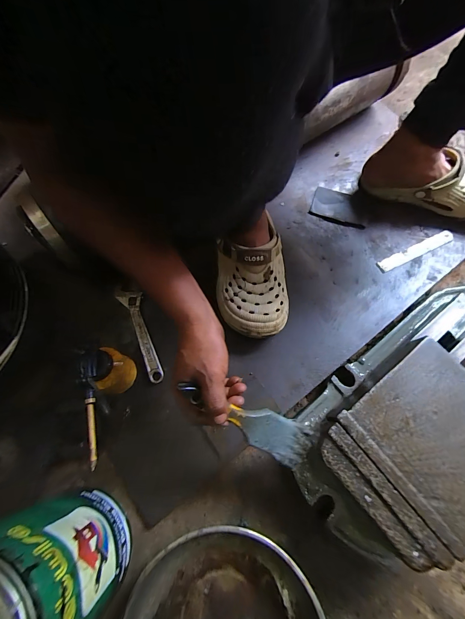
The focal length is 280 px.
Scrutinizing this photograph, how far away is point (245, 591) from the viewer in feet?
1.276

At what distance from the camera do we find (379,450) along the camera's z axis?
333mm

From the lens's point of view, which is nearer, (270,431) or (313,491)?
(270,431)

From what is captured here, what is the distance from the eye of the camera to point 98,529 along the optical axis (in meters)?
0.349

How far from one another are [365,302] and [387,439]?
246mm

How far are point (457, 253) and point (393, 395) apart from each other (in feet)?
1.232

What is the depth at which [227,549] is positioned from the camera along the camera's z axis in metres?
0.400

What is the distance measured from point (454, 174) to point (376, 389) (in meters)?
0.429

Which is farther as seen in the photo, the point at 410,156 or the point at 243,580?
the point at 410,156

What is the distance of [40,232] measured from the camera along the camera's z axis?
0.406 meters

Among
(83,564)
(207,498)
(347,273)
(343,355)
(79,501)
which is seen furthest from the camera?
(347,273)

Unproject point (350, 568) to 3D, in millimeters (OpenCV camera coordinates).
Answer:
(166, 365, 396)

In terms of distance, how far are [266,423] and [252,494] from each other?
0.165m

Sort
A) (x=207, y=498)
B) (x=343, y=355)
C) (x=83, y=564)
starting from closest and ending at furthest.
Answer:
(x=83, y=564), (x=207, y=498), (x=343, y=355)

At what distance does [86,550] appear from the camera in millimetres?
308

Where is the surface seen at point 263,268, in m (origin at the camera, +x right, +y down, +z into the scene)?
(0.051, -0.066, 0.456)

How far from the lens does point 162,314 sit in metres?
0.497

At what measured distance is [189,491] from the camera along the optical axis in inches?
16.57

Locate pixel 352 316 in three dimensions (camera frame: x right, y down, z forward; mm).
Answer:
(212, 12, 499)

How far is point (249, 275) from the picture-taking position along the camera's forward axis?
1.526ft

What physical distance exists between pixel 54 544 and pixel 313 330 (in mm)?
430

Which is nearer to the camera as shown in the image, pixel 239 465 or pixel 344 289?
pixel 239 465

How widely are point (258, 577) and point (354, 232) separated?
59.0 centimetres
